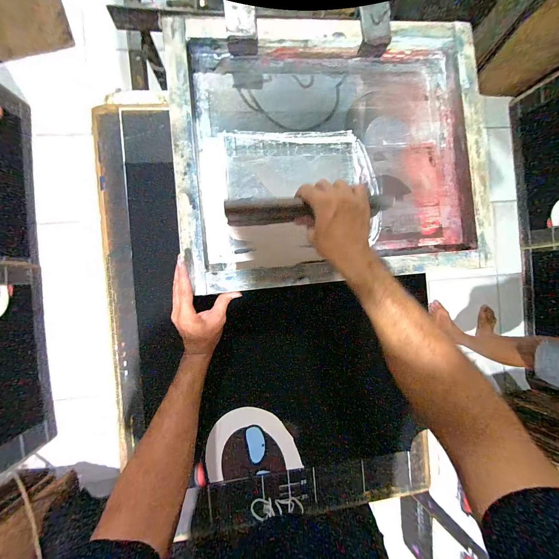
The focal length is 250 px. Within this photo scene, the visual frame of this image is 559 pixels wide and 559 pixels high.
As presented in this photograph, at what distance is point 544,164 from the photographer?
125.6 centimetres

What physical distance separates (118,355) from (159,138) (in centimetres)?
40.4

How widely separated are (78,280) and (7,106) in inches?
31.24

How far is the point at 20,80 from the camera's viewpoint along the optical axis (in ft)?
3.736

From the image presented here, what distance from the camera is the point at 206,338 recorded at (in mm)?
404

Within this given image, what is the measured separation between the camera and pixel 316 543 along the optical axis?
452 mm

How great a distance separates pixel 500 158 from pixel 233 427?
5.959 ft

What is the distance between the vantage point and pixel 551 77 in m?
1.218

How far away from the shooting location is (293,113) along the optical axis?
18.56 inches

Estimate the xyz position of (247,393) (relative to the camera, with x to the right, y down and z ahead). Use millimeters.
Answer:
(-73, 255, 556)

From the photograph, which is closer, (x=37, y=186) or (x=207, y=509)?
(x=207, y=509)

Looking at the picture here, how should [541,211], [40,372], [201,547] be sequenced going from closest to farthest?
[201,547], [40,372], [541,211]

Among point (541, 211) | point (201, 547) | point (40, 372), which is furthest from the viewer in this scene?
point (541, 211)

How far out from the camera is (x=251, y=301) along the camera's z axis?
58.0 centimetres

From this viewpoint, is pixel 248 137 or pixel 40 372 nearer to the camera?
pixel 248 137

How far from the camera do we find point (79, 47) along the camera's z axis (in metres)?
1.197

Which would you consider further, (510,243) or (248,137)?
(510,243)

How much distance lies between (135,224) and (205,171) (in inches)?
6.25

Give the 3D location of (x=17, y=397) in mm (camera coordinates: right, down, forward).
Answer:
(-1082, 487, 1022)

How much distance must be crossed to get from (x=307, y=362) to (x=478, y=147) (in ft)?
1.810

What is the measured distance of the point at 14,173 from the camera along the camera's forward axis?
3.544 feet

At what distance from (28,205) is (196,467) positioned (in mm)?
1387

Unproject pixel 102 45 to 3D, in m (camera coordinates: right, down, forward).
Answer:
(-0.884, -1.167, 1.235)
